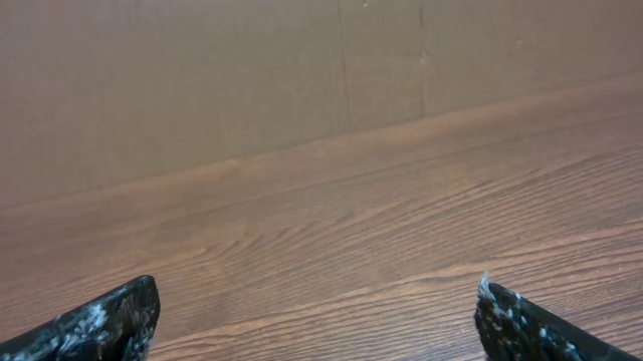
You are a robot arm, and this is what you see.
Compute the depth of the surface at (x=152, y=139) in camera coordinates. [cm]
57.8 centimetres
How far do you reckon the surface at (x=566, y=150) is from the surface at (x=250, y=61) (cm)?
50.1 centimetres
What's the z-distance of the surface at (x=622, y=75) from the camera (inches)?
26.5 inches
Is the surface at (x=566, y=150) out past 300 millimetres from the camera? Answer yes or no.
yes
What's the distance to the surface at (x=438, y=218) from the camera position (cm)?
37.7 centimetres
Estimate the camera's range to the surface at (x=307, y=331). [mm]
277 millimetres
